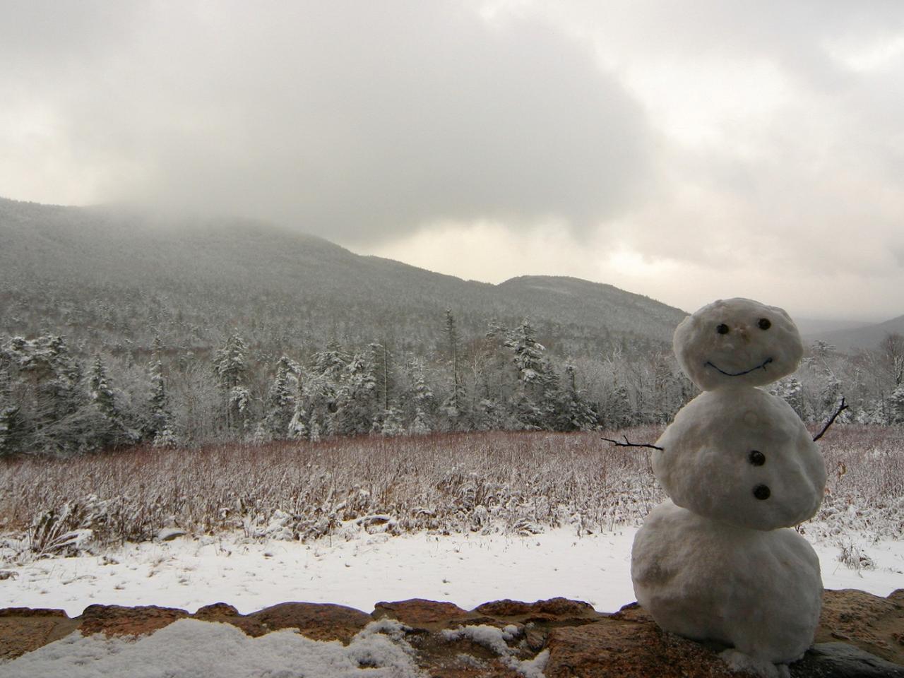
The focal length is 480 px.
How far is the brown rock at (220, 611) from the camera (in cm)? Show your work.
Opposite edges: (194, 616), (238, 610)
Actual span: about 24.7 cm
Span in the image = sqrt((238 - 194)^2 + (616 - 610)^2) = 44 px
Distance from the camera = focal length * actual span / span in the image = 480 * 24.7 / 44 = 269.5 cm
